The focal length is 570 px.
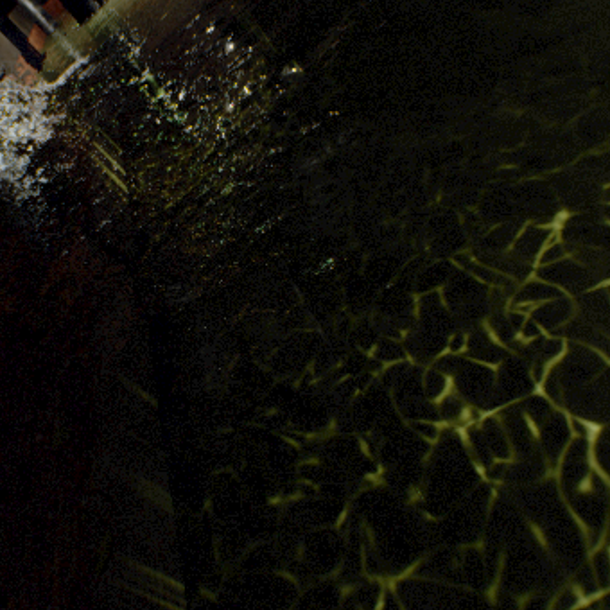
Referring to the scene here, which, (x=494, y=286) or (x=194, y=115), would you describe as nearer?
(x=494, y=286)

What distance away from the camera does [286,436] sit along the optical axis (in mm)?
7133

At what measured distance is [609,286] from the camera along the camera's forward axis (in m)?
6.64

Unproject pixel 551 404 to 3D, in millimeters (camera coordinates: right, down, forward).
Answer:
(2398, 986, 6175)

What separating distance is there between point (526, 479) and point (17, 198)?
7786mm

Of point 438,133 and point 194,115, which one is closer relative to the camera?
point 438,133

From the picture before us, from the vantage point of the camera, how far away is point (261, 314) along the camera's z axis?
29.5 ft

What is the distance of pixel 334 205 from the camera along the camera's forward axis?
1030 cm

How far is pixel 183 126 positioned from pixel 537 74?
10.2 metres

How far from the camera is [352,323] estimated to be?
318 inches

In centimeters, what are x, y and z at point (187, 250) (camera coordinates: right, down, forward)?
(-238, -109, 1107)

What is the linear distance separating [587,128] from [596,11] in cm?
233

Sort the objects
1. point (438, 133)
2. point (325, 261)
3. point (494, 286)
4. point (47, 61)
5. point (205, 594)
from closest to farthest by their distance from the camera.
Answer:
point (205, 594), point (494, 286), point (325, 261), point (438, 133), point (47, 61)

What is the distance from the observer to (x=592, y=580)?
5.04 meters

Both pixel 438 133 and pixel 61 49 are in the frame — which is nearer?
pixel 438 133

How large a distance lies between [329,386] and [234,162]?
24.2 feet

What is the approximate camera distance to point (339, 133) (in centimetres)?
1152

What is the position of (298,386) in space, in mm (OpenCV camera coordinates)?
(-142, 1069, 7664)

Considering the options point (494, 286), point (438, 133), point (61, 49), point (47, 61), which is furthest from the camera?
point (61, 49)

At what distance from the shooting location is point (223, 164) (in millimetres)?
13342

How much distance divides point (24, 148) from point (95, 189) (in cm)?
212

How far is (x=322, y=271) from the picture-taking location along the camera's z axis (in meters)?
9.11

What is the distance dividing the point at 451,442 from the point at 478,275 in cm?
229
